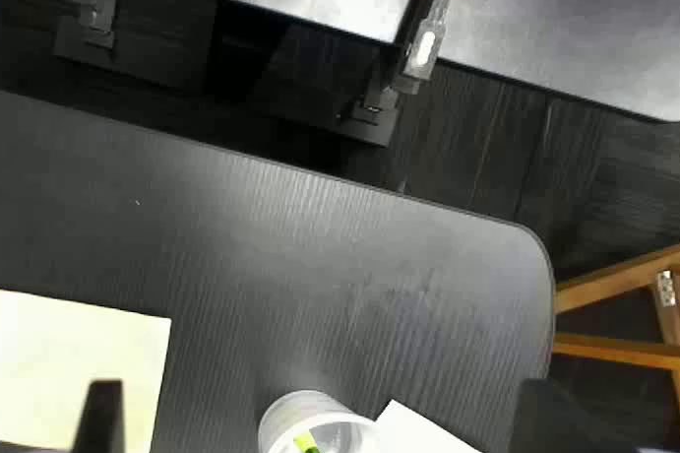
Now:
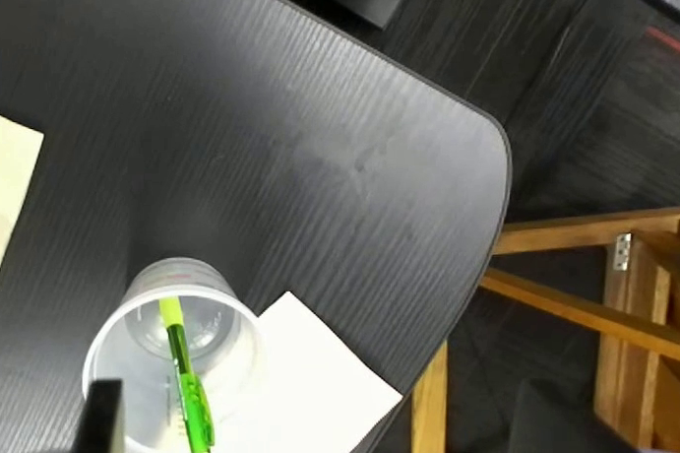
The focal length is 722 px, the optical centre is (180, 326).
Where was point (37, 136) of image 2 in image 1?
[166, 321]
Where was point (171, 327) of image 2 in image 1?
[307, 451]
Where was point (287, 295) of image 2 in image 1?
[392, 403]
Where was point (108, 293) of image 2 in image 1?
[243, 433]
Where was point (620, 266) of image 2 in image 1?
[668, 302]
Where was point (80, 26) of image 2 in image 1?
[183, 233]
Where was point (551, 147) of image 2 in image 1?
[567, 209]
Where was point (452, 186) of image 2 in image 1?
[505, 286]
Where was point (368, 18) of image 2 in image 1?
[371, 140]
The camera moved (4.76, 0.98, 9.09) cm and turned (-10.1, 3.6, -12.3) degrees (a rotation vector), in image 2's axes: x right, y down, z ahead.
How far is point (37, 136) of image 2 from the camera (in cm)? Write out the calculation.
In image 1: (166, 321)
Lens distortion: small
With the camera's turn undone = (166, 321) rotated by (10.1, -3.6, 12.3) degrees = (135, 185)
Parallax in x = 135 - 37 = 98 px
Pixels from centre = 135 - 180 = -45 px
Depth = (focal length * move right - pixels from centre * move ahead) / parallax = (722 * 4.76 - (-45) * 9.09) / 98 = (3436.72 - (-409.05)) / 98 = 3845.77 / 98 = 39.2 cm
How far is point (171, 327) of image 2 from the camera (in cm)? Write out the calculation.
In image 1: (307, 451)
Lens distortion: small
With the camera's turn undone = (307, 451) rotated by (10.1, -3.6, 12.3) degrees = (244, 342)
Parallax in x = 244 - 171 = 73 px
Pixels from centre = 244 - 180 = 64 px
Depth = (focal length * move right - pixels from centre * move ahead) / parallax = (722 * 4.76 - 64 * 9.09) / 73 = (3436.72 - 581.76) / 73 = 2854.96 / 73 = 39.1 cm
